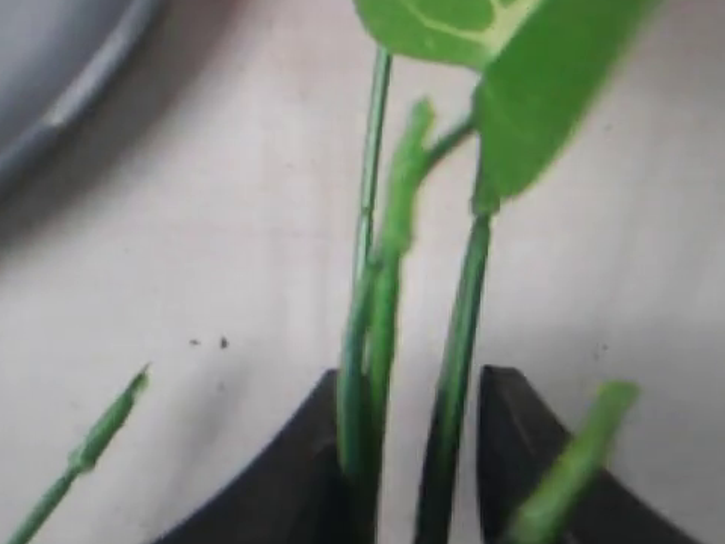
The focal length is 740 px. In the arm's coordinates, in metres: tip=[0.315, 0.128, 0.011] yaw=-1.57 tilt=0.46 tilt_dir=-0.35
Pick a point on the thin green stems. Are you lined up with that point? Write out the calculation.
Thin green stems: pixel (450, 348)
Where the gripper would land: (391, 390)
Gap right in the image ≈ 0.012 m
Gap up in the image ≈ 0.009 m
Image right, in the arm's axes = (cos(yaw), sin(yaw)) = (cos(-1.57), sin(-1.57)) = (0.001, -1.000)
Image up, in the arm's axes = (-sin(yaw), cos(yaw)) = (1.000, 0.001)
Move = gap right * image right + gap up * image up = 0.012 * (0.001, -1.000) + 0.009 * (1.000, 0.001) = (0.009, -0.012) m
Goal = tip + move = (0.315, 0.128) + (0.009, -0.012) = (0.324, 0.116) m
Length of the move = sqrt(0.009^2 + (-0.012)^2) = 0.015 m
Lined up (within 0.02 m)? 0.015 < 0.02, so yes
